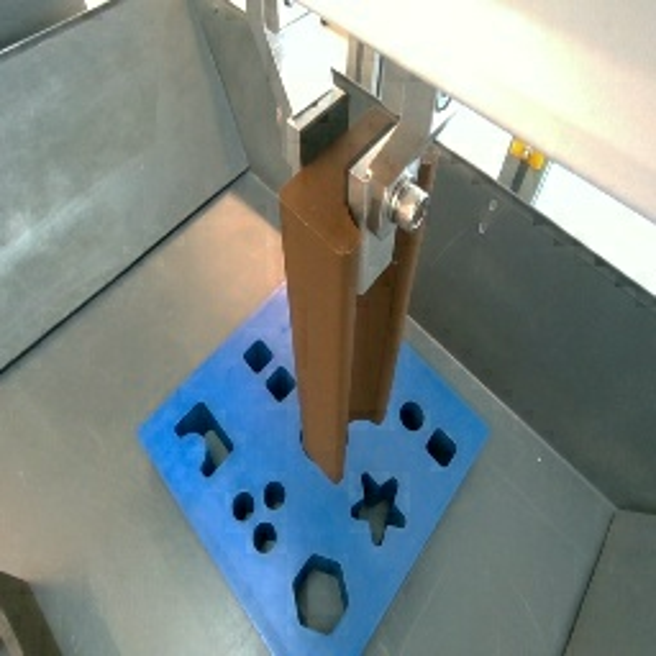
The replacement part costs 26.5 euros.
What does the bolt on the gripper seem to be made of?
Shiny metal, probably steel.
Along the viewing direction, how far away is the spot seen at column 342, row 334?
around 0.140 metres
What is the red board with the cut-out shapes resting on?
The board is blue, and it rests on a grey surface.
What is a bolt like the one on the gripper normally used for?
It is used to fasten parts together.
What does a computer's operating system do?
It manages the computer's hardware and lets other programs run on it.
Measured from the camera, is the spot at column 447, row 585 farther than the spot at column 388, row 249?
yes
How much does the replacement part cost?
The replacement part costs 26.5 euros.
